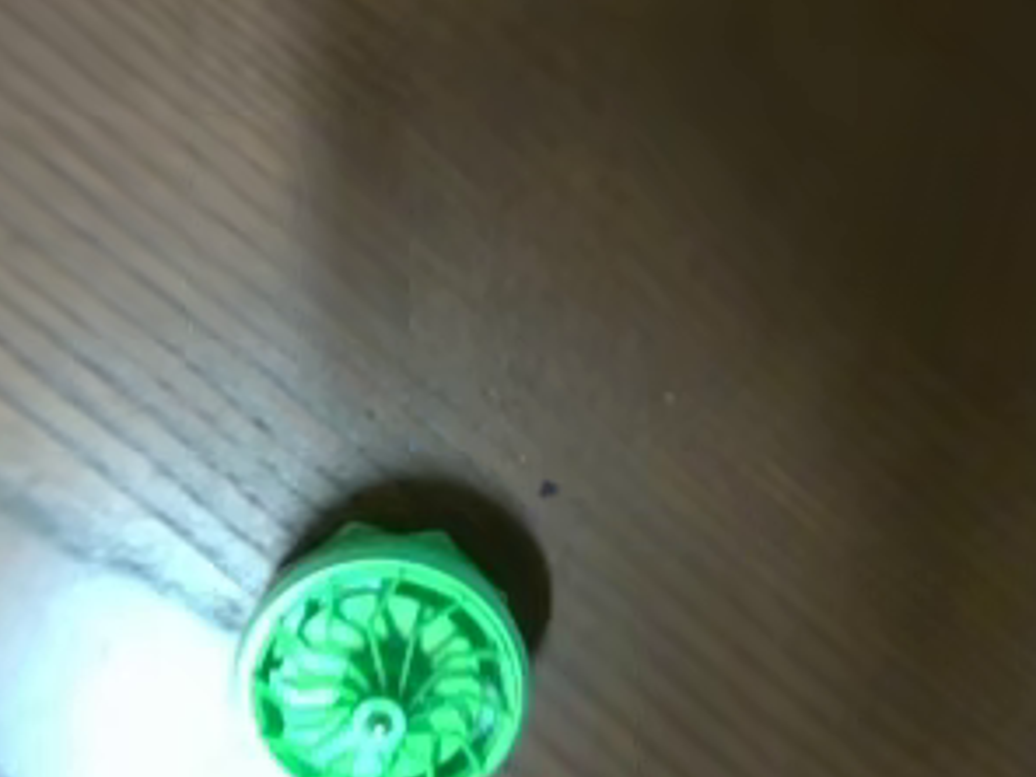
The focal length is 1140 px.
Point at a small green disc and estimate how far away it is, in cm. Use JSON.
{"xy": [383, 649], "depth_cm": 19.8}
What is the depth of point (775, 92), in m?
0.197
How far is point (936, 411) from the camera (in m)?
0.212
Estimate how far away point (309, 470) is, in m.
0.213
